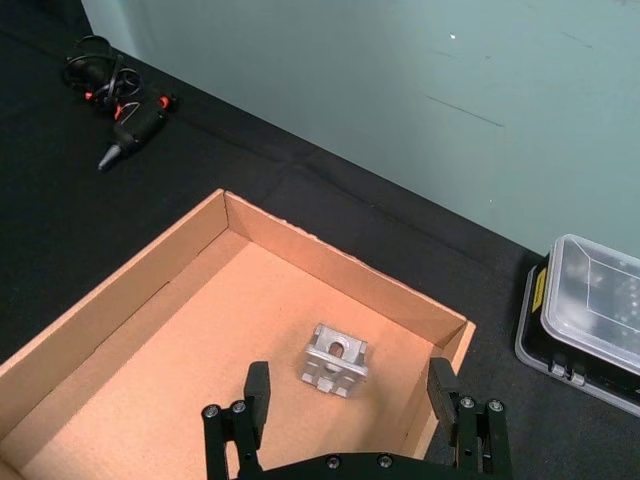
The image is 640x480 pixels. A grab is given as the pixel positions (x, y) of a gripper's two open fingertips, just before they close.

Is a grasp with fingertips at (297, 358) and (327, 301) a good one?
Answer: No

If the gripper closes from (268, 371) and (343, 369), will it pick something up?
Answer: No

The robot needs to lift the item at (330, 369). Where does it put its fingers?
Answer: [[302, 342], [356, 422]]

